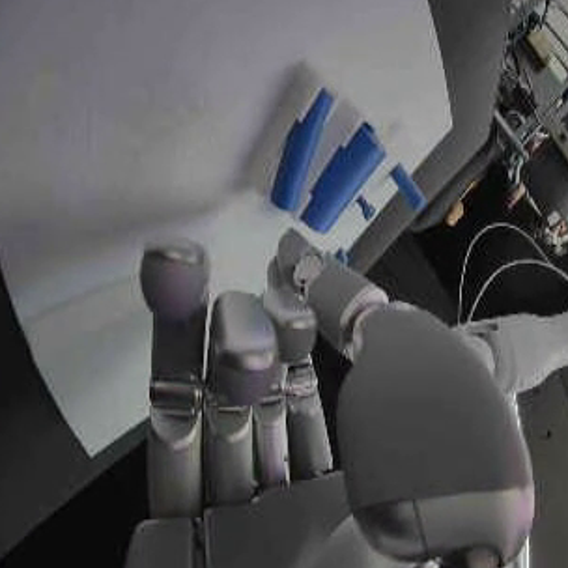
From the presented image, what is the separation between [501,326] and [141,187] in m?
0.442

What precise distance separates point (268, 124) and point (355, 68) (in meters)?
0.050

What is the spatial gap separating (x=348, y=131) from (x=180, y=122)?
4.11 inches

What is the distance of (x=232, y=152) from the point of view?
0.360 ft

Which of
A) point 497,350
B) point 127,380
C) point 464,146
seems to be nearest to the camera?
point 127,380

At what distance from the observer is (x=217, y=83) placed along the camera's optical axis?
0.080m

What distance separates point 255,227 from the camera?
16.7 centimetres

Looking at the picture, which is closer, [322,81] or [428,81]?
[322,81]

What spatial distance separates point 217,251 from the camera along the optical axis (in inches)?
6.16

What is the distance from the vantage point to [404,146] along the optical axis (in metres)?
0.214

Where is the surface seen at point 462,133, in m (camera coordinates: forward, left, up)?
(0.312, -0.269, 0.204)

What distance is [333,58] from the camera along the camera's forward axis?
9.8 centimetres

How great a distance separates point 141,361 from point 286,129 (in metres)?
0.169

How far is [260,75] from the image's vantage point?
0.088 meters

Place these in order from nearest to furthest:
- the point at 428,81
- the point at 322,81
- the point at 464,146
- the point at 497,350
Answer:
1. the point at 322,81
2. the point at 428,81
3. the point at 497,350
4. the point at 464,146

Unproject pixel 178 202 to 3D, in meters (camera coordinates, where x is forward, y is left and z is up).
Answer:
(0.110, 0.048, 0.030)

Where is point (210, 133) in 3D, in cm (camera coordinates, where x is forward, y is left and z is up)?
(9.5, 3.0, 4.8)

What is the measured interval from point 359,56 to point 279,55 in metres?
0.046

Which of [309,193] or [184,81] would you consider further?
[309,193]

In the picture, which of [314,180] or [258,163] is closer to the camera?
[258,163]

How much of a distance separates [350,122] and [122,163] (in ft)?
0.402

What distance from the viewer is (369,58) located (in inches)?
4.20

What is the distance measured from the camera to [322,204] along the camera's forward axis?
0.150m
